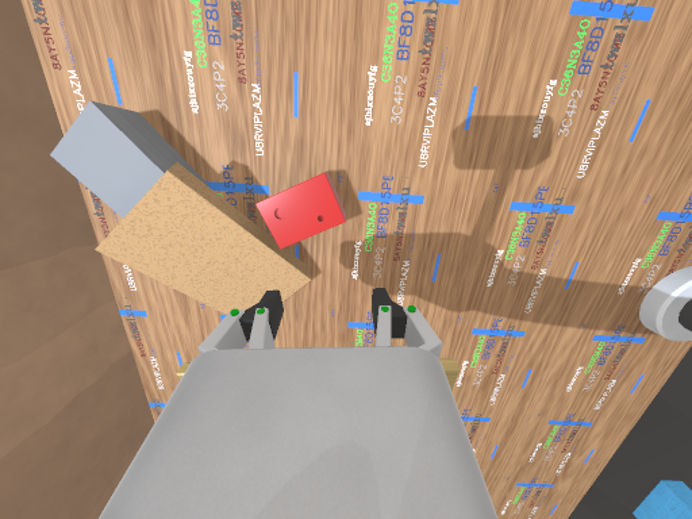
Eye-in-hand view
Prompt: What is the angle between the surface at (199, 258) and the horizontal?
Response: 20 deg

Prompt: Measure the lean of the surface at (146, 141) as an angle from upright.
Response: 0 deg

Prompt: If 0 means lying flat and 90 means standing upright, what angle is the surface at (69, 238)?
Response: 90 deg

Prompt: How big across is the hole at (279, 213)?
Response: 1.0 centimeters

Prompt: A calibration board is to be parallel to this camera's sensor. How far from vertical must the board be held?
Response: 69 deg

